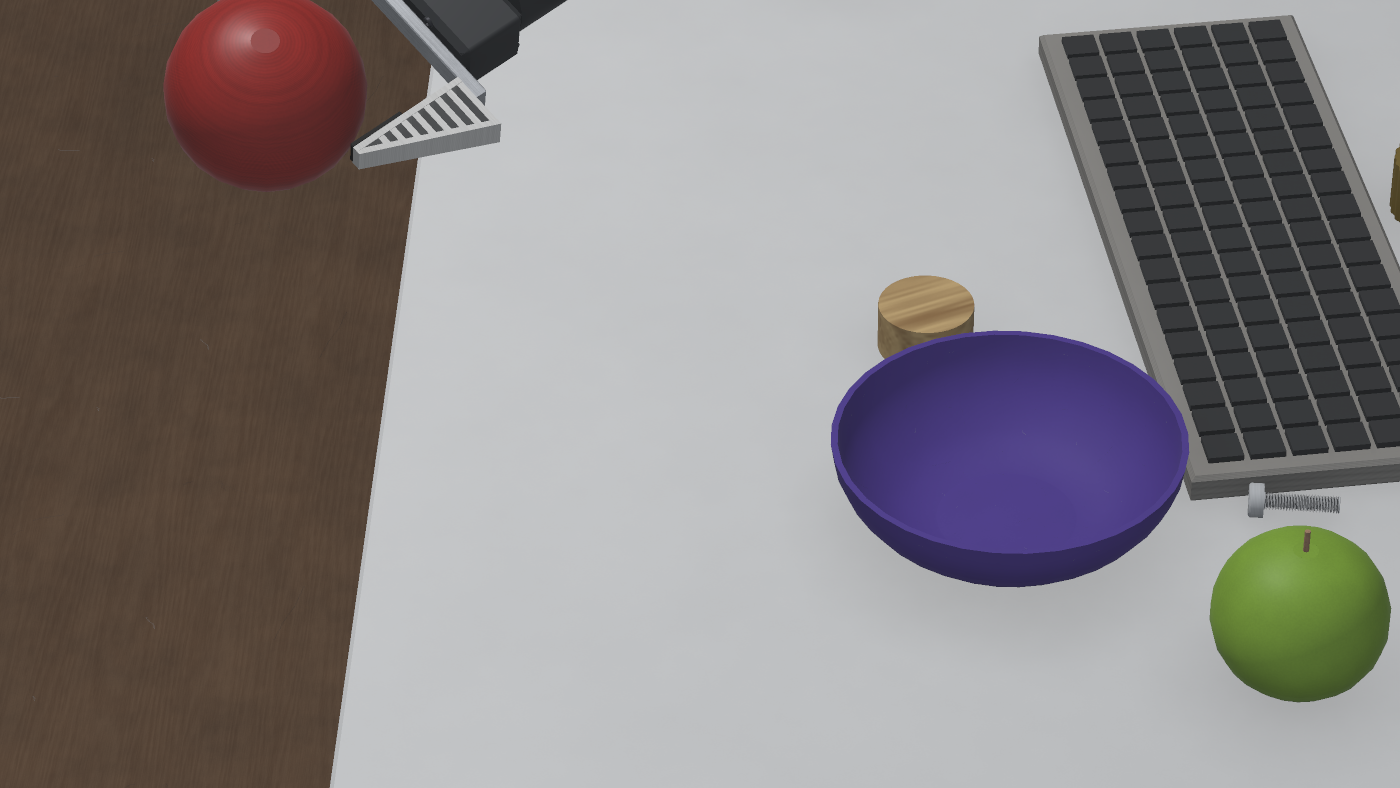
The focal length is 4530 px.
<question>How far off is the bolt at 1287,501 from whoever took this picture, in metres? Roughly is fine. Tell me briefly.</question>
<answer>Roughly 2.0 metres.</answer>
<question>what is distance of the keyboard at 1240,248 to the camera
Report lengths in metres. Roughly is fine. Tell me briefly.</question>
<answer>Somewhere near 2.1 metres.</answer>
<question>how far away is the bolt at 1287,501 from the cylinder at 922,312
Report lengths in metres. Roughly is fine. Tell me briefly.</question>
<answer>Looks like 0.2 metres.</answer>
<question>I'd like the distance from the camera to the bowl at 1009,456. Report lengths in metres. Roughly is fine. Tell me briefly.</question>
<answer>2.0 metres or so.</answer>
